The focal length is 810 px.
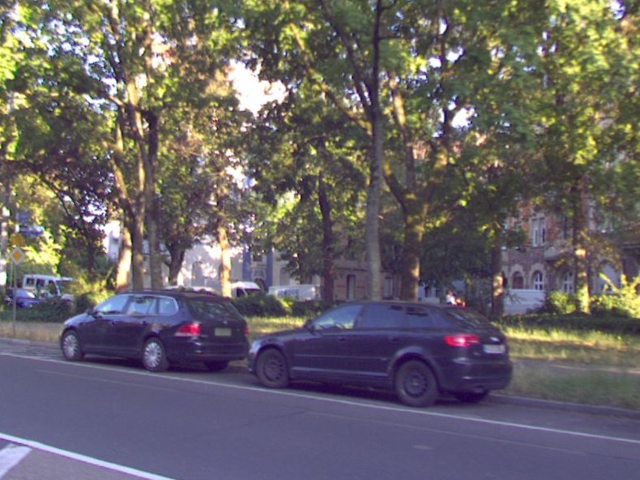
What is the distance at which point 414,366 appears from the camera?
36.4 feet

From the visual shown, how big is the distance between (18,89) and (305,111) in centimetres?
932

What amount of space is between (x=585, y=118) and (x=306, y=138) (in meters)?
9.43

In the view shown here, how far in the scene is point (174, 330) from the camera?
14198mm

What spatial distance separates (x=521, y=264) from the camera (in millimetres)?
59951

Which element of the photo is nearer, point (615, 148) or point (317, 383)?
point (317, 383)

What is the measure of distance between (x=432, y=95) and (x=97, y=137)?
32.2ft

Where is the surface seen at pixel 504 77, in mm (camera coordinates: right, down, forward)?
(2812, -2421, 12798)

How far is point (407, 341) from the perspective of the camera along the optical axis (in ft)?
36.5

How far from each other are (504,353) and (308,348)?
283cm

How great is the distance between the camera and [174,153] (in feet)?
85.8

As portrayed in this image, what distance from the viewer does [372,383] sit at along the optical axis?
11.5 m

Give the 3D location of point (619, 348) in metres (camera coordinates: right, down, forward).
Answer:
(6.19, 2.21, 17.30)

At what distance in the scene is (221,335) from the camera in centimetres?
1435

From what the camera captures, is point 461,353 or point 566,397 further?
point 566,397

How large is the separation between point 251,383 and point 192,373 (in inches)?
66.8

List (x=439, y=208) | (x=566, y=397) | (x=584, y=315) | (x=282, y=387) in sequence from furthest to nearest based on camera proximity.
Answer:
(x=584, y=315) → (x=439, y=208) → (x=282, y=387) → (x=566, y=397)

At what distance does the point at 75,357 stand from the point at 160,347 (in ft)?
8.44

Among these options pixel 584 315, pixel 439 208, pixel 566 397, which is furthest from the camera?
pixel 584 315

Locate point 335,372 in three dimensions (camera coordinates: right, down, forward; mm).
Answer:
(213, 1875, 11807)

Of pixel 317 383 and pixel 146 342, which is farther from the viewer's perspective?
pixel 146 342

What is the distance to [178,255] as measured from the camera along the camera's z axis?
169 feet

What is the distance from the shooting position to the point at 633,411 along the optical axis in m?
11.0
